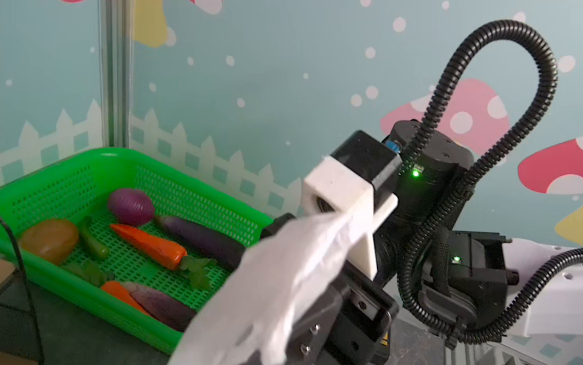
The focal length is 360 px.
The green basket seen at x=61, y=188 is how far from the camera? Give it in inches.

24.2 inches

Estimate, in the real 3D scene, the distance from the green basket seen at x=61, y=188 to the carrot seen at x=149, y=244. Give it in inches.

6.1 inches

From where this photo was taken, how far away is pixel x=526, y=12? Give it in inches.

17.1 inches

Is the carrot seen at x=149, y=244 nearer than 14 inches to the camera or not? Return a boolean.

false

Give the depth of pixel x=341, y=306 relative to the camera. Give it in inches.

8.3 inches

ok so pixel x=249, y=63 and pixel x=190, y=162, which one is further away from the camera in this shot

pixel x=190, y=162

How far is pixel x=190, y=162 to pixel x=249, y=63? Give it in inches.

9.2 inches

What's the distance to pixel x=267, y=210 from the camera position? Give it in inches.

28.3 inches

